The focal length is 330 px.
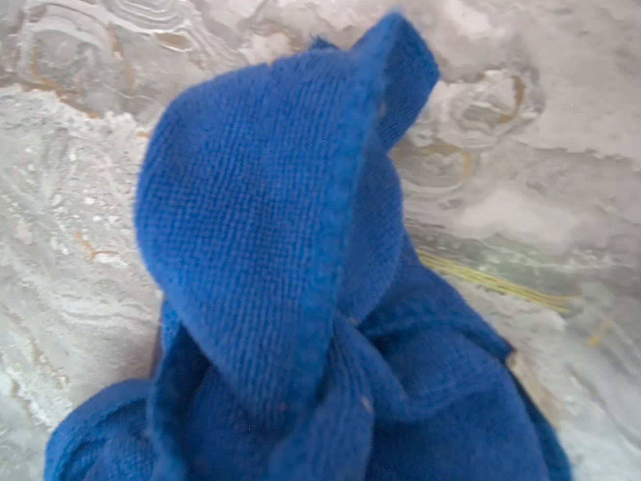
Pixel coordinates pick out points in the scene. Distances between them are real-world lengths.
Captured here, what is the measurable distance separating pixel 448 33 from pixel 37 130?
17.0 cm

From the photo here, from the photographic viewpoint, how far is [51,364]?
13.5cm

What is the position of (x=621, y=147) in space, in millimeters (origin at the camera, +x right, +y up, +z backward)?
(97, 29, -116)

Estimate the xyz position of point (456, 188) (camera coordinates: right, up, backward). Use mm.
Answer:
(47, 17, -120)

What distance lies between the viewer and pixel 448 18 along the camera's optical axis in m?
0.116

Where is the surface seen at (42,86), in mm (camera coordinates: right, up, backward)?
(-121, 62, -127)

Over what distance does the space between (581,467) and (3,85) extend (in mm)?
263

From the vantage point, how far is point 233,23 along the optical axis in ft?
0.393

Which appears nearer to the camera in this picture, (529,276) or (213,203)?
(213,203)

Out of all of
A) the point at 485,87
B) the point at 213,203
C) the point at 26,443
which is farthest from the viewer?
the point at 26,443

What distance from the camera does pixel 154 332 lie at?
0.131 m

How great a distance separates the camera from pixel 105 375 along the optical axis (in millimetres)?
134

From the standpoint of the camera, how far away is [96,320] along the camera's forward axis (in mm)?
132

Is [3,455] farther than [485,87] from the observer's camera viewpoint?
Yes

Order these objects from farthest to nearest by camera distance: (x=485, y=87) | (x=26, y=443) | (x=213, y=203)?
(x=26, y=443) > (x=485, y=87) > (x=213, y=203)

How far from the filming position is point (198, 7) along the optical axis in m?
0.120

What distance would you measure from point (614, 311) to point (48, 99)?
22.6 cm

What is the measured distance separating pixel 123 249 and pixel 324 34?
0.368 ft

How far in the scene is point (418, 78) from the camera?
109 millimetres

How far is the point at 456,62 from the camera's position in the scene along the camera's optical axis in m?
0.117

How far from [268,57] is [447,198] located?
0.268 ft

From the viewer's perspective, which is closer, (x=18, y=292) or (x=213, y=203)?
(x=213, y=203)

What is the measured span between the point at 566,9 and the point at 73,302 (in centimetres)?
21.1
